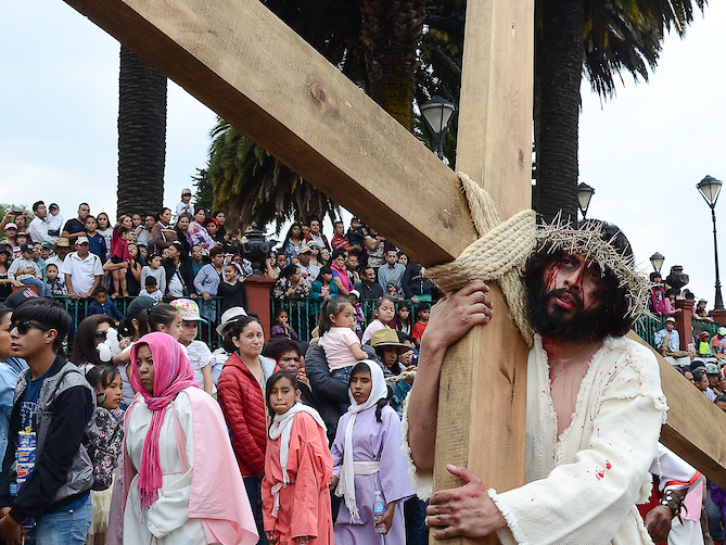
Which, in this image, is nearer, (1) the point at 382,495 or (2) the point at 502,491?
(2) the point at 502,491

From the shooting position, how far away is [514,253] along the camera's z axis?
2335mm

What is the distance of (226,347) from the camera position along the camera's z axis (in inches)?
379

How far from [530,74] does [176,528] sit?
3503 millimetres

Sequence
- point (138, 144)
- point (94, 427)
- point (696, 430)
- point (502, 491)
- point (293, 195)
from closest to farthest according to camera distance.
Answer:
point (502, 491), point (696, 430), point (94, 427), point (138, 144), point (293, 195)

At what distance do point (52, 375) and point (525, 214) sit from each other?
3.42 m

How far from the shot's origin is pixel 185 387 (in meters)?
5.45

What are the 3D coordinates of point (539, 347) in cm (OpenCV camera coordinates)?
(49, 21, 257)

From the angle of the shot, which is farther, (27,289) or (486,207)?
(27,289)

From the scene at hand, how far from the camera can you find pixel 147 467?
5.29 m

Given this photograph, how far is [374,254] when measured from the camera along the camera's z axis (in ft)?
53.0

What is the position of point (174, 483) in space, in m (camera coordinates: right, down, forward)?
(-1.01, 1.14, 5.23)

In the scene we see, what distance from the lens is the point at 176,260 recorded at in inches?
508

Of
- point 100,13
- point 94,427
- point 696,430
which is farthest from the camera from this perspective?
point 94,427

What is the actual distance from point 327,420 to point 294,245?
7897 mm

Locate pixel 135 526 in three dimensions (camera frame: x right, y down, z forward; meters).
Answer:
(-1.25, 1.40, 5.40)

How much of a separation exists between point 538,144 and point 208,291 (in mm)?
6520

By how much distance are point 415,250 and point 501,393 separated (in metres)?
0.41

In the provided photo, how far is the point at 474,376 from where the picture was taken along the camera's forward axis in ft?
7.17

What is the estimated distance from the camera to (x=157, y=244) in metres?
13.1

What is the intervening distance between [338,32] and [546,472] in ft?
52.9

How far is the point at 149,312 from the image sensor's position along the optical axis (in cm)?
725

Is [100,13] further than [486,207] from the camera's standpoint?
No
